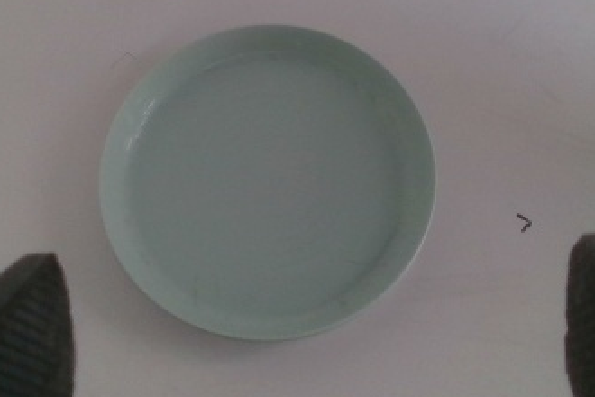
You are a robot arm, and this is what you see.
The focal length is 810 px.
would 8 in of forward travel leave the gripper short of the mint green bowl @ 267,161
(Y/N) Y
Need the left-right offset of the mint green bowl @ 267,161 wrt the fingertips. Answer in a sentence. With respect to the gripper tips, the lateral displacement of the mint green bowl @ 267,161 is 22 mm left.
